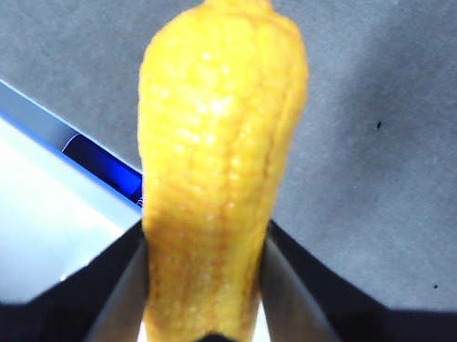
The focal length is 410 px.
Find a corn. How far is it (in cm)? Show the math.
Pixel: (216, 178)
Edges: (143, 178), (279, 181)
Span in the image = √((279 - 143)² + (181 - 178)²) = 136 px
Actual span ≈ 3.5 cm
Depth = focal length × actual span / span in the image = 410 × 3.5 / 136 = 10.6 cm
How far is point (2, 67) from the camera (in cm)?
34.7
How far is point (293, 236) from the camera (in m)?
0.32
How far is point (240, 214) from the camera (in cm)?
10.1
